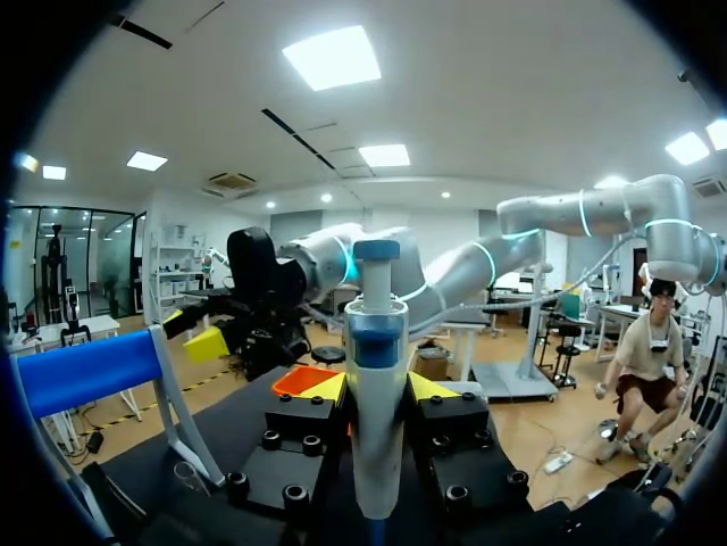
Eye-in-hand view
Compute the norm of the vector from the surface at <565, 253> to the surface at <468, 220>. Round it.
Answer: 2.6 m.
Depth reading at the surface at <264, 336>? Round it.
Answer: 1.5 m.
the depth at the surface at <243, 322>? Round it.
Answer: 0.2 m.
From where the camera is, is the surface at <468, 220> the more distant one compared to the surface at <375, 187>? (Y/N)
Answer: Y.
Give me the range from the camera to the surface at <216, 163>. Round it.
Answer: 2.6 m.
